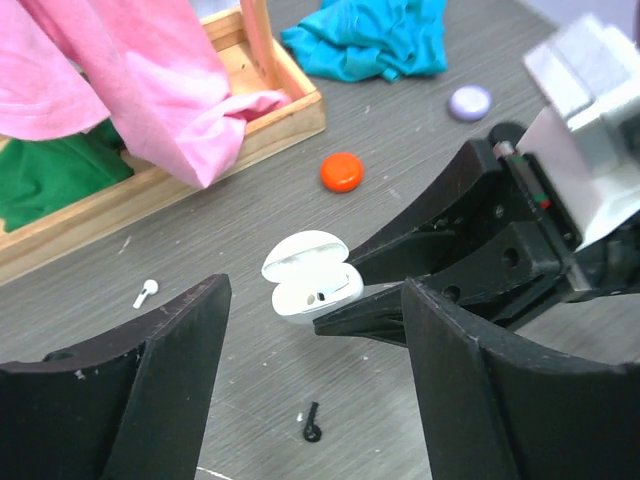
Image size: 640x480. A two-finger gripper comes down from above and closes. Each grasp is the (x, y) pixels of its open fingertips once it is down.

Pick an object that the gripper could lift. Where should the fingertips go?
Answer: [[441, 101], [495, 115]]

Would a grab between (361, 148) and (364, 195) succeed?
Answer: No

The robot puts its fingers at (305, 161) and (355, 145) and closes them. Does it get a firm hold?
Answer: No

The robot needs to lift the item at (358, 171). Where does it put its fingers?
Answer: [[312, 177], [371, 176]]

